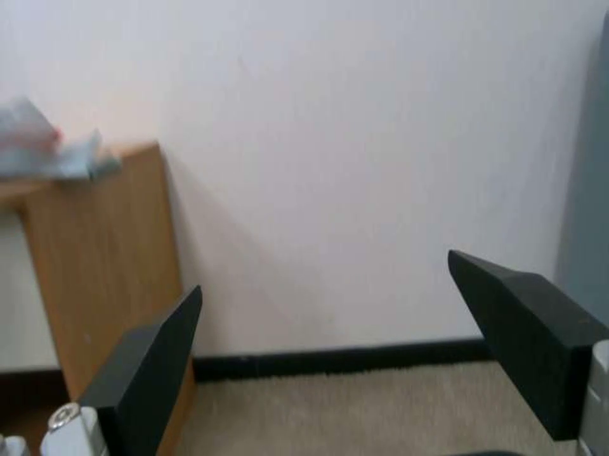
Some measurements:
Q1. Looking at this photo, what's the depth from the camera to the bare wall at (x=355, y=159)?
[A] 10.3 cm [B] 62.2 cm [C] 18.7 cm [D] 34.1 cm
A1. B

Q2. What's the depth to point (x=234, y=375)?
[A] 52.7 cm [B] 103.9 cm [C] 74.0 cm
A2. C

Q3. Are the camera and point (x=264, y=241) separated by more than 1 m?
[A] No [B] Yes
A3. A

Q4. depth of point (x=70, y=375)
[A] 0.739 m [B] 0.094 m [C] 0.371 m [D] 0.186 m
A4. C

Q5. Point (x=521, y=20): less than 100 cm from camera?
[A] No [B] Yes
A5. B

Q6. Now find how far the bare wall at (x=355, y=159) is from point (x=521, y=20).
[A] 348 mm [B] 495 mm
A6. A

